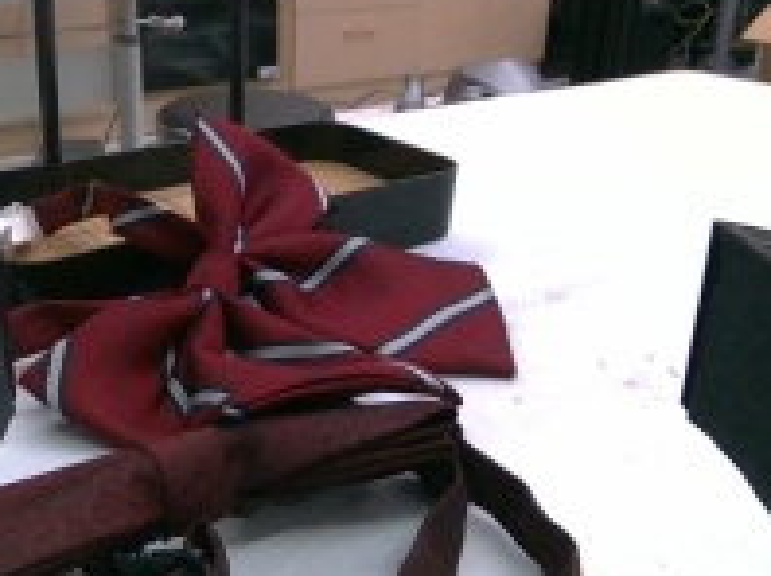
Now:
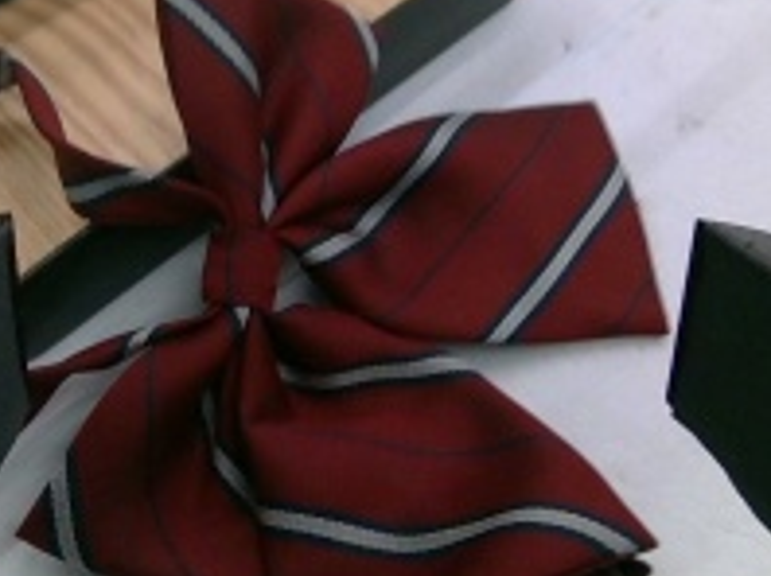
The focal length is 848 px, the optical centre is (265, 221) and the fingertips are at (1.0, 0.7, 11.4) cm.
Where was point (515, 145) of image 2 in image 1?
[413, 261]
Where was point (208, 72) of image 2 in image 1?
[215, 168]
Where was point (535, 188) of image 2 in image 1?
[423, 284]
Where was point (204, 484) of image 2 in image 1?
[158, 396]
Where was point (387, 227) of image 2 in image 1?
[318, 286]
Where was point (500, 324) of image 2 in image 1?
[387, 344]
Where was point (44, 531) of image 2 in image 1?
[39, 386]
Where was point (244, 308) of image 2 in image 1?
[210, 290]
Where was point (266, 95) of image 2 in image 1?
[250, 197]
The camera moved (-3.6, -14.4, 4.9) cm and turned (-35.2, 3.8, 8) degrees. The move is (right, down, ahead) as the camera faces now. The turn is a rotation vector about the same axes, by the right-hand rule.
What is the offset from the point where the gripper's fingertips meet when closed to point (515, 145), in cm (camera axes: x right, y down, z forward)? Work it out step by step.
Match in image 1: (413, 261)
Lens distortion: small
With the camera's turn undone = (413, 261) rotated by (35.2, -3.8, -8) degrees = (339, -338)
Parallax in y = -338 - 145 = -483 px
Pixels from centre = -338 - 221 = -559 px
Depth = (focal length * move down - pixels from centre * move ahead) / parallax = (848 * (-14.4) - (-559) * 4.9) / (-483) = (-12211.2 - (-2739.1)) / (-483) = -9472.1 / (-483) = 19.6 cm
Right of the camera = (x - centre x) * depth / focal length = (515 - 265) * 19.6 / 848 = 5.8 cm
Down from the camera = (y - centre y) * depth / focal length = (145 - 221) * 19.6 / 848 = -1.8 cm
From the fingertips = (right, down, depth) - fingertips = (5.8, -1.8, 19.6) - (1.0, 0.7, 11.4) = (4.8, -2.5, 8.2) cm
Between the fingers? no
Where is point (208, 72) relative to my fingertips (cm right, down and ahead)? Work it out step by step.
Match in image 1: (215, 168)
Lens distortion: small
With the camera's turn undone = (215, 168) rotated by (35.2, -3.8, -8) degrees = (81, -445)
Parallax in y = -445 - 72 = -517 px
Pixels from centre = -445 - 221 = -666 px
Depth = (focal length * move down - pixels from centre * move ahead) / parallax = (848 * (-14.4) - (-666) * 4.9) / (-517) = (-12211.2 - (-3263.4)) / (-517) = -8947.8 / (-517) = 17.3 cm
Right of the camera = (x - centre x) * depth / focal length = (208 - 265) * 17.3 / 848 = -1.2 cm
Down from the camera = (y - centre y) * depth / focal length = (72 - 221) * 17.3 / 848 = -3.0 cm
From the fingertips = (right, down, depth) - fingertips = (-1.2, -3.0, 17.3) - (1.0, 0.7, 11.4) = (-2.2, -3.7, 5.9) cm
Between the fingers? no
